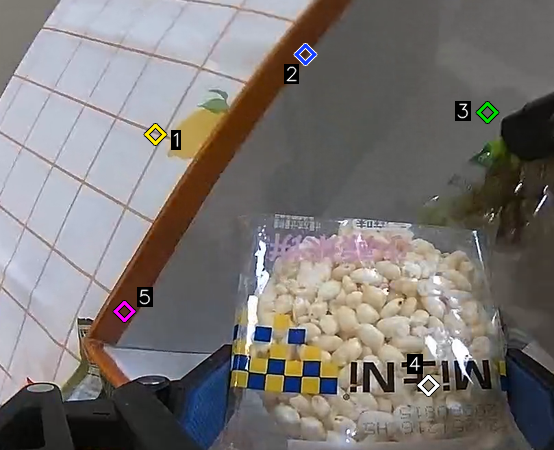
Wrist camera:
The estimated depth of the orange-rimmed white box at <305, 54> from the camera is 174 mm.
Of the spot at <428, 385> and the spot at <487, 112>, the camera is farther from the spot at <487, 112>.
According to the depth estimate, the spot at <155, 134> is 314 mm from the camera.
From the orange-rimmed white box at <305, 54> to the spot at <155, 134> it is 165 mm.
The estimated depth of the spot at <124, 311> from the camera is 161 mm.
